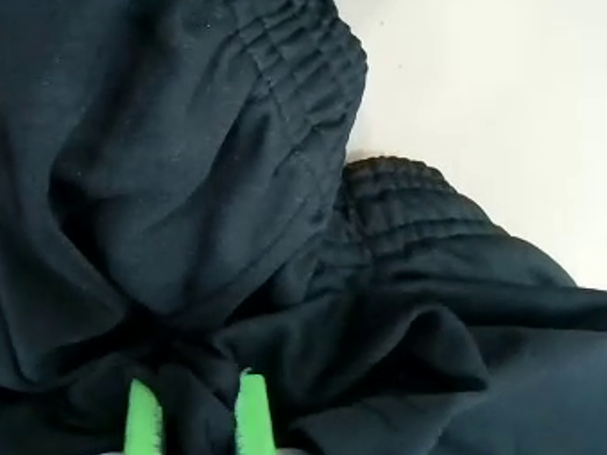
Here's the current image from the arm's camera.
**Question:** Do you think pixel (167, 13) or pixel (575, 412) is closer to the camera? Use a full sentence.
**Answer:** Of pixel (167, 13) and pixel (575, 412), the camera is closer to pixel (167, 13).

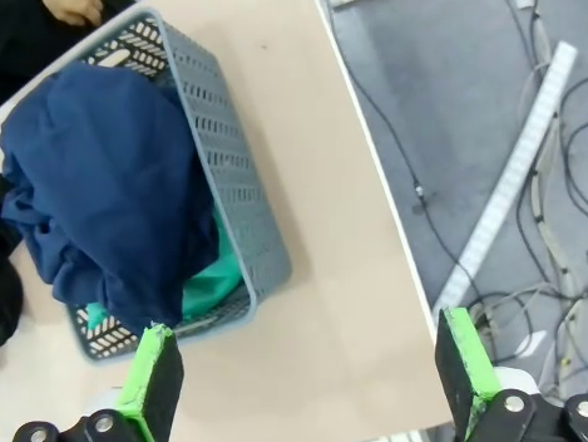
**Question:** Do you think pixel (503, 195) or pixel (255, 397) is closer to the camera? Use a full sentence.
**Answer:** Of pixel (503, 195) and pixel (255, 397), the camera is closer to pixel (255, 397).

